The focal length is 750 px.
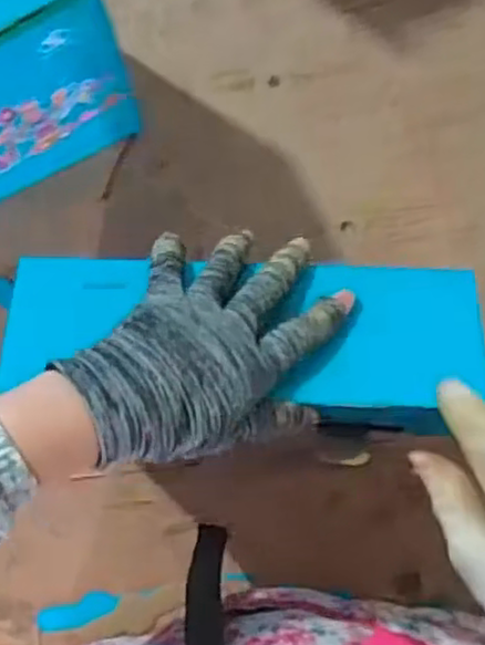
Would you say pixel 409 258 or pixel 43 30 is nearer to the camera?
pixel 43 30

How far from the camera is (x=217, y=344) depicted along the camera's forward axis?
0.380m

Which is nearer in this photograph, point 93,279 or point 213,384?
point 213,384

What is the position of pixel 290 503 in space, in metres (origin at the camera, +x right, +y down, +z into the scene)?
(0.042, 0.161, 0.664)

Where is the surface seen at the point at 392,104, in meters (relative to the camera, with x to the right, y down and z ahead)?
(0.128, -0.188, 0.700)

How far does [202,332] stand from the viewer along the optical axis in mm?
382

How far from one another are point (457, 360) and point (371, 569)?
12.11 inches

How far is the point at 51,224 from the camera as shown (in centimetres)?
67.5

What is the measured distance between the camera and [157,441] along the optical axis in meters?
0.361

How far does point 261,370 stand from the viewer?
1.265ft

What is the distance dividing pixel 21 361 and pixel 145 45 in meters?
0.390

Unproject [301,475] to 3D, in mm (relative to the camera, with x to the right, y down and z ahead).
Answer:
(51, 136, 666)

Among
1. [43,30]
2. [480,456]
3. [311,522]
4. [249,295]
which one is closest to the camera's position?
[480,456]

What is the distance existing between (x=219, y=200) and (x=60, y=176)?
5.80 inches

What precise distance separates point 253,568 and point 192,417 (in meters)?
0.339

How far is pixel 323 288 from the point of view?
44.2 cm

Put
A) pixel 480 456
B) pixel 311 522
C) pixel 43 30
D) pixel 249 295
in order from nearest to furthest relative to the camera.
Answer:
pixel 480 456, pixel 249 295, pixel 43 30, pixel 311 522

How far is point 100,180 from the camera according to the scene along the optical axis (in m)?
0.684

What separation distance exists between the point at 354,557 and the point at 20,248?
40.6 cm

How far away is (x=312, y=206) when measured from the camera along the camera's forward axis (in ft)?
2.243

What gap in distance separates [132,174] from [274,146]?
0.128 m

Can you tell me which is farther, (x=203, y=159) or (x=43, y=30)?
(x=203, y=159)

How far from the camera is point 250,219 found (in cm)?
68.5
